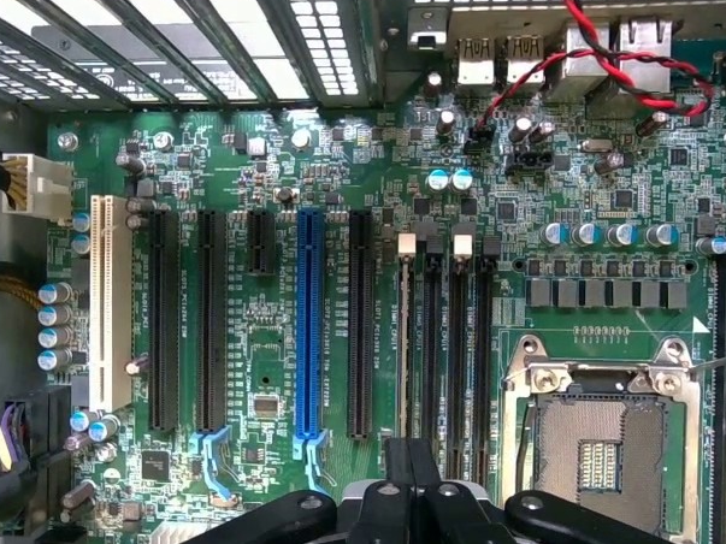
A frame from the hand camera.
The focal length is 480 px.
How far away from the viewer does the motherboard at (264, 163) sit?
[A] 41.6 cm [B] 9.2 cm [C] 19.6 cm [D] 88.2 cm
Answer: C
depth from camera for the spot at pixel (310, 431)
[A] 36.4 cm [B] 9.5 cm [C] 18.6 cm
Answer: C
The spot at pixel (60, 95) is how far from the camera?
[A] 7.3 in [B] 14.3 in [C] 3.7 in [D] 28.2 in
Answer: A
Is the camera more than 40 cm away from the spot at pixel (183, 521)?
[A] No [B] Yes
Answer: A
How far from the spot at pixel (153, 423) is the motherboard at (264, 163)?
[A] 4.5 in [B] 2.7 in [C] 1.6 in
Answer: A
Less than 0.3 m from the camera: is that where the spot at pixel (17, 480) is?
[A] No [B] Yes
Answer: B
